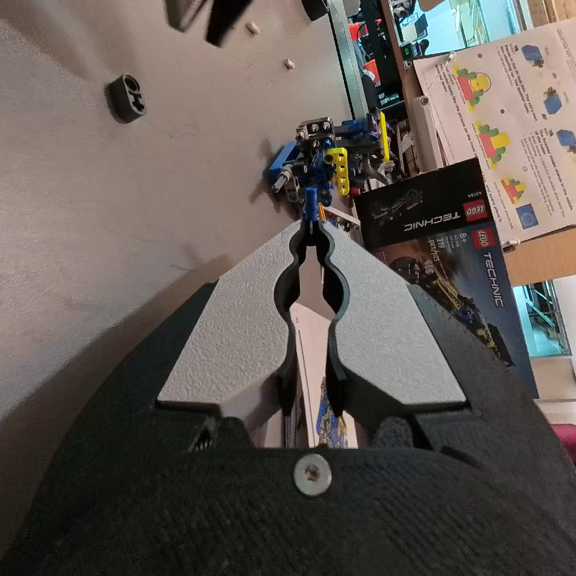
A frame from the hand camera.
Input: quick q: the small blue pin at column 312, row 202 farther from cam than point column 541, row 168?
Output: no
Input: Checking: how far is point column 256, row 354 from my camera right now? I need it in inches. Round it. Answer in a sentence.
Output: The distance between the lens and point column 256, row 354 is 3 inches.
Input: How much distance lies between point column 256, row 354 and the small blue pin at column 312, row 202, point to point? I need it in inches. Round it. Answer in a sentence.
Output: As the crow flies, point column 256, row 354 to the small blue pin at column 312, row 202 is 3 inches.
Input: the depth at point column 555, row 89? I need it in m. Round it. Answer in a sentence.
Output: From where the picture was taken, point column 555, row 89 is about 0.39 metres away.
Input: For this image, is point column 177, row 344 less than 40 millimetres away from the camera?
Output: no
